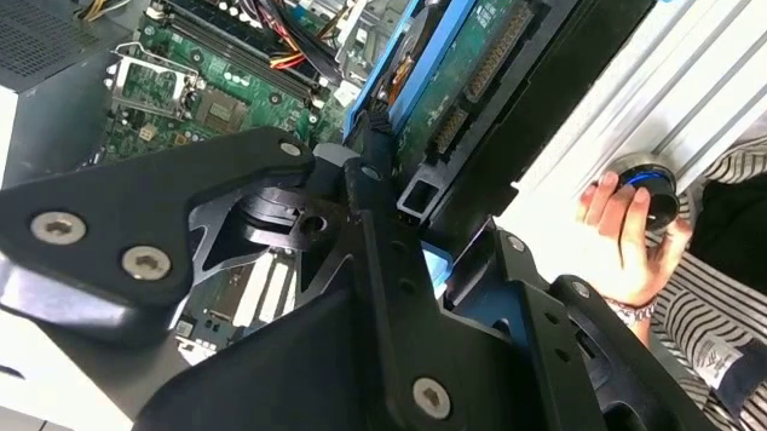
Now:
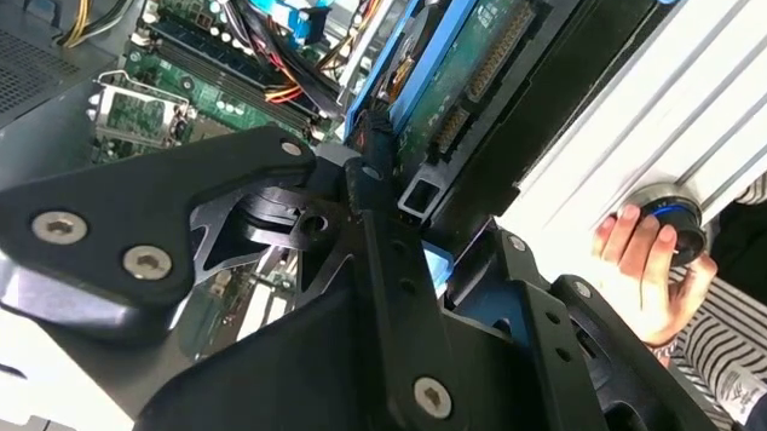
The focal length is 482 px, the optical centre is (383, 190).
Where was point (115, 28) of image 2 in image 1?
[130, 4]
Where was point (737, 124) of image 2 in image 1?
[707, 95]
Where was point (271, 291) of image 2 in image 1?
[273, 257]
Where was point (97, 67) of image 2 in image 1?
[114, 39]
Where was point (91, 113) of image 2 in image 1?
[108, 82]
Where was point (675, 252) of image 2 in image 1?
[652, 216]
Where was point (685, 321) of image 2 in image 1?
[663, 282]
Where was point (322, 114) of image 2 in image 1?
[322, 82]
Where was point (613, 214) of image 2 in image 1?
[595, 183]
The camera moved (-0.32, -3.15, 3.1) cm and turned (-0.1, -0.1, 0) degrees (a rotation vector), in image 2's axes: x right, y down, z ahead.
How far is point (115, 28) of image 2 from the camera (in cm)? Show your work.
Match in image 1: (130, 4)
Lens distortion: small
Corrected for the turn = (130, 4) rotated by (0.1, 0.1, 0) degrees = (131, 3)
Shift in y = 3 - 28 = -25 px
Pixels from centre = 3 - 190 = -187 px
Depth = (focal length * move down - pixels from centre * move ahead) / shift = (482 * (-3.15) - (-187) * 3.1) / (-25) = (-1518.3 - (-579.7)) / (-25) = -938.6 / (-25) = 37.5 cm
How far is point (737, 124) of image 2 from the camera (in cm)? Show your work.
Match in image 1: (707, 95)
Lens distortion: small
Corrected for the turn = (707, 95) rotated by (0.1, 0.1, 0) degrees = (708, 94)
Shift in y = 94 - 124 = -30 px
Pixels from centre = 94 - 190 = -96 px
Depth = (focal length * move down - pixels from centre * move ahead) / shift = (482 * (-3.15) - (-96) * 3.1) / (-30) = (-1518.3 - (-297.6)) / (-30) = -1220.7 / (-30) = 40.7 cm
